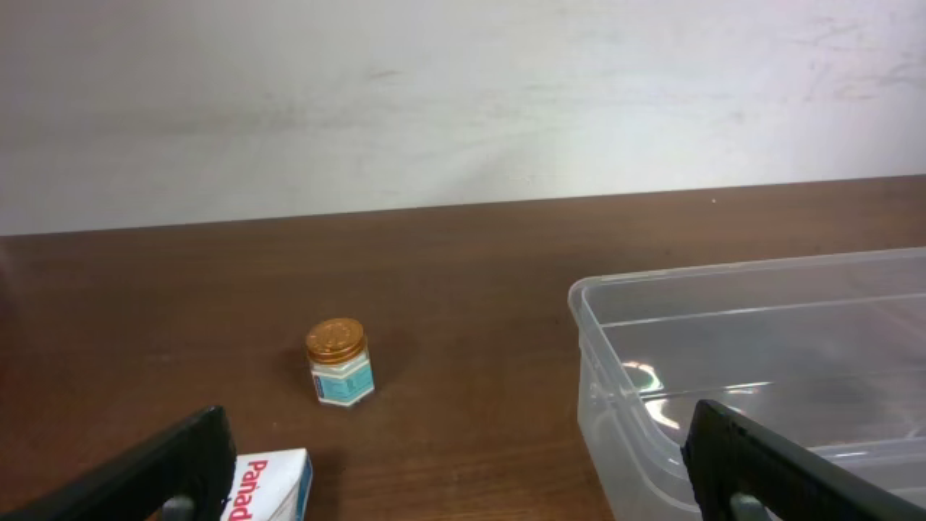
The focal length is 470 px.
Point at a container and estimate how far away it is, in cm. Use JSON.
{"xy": [336, 340], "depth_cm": 30.8}
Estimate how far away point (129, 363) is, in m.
0.372
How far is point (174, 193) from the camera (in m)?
0.589
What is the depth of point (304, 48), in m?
0.526
